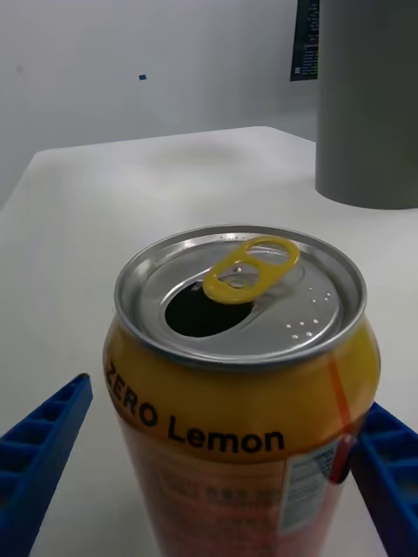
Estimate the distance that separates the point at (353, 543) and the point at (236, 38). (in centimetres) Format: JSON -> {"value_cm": 170}
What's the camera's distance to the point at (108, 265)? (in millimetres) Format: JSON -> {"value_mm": 332}
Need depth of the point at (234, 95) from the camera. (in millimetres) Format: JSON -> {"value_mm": 1527}
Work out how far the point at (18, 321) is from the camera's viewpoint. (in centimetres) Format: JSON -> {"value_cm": 26}
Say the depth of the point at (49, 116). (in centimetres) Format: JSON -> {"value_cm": 142}
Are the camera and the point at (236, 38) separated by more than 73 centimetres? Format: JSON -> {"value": true}
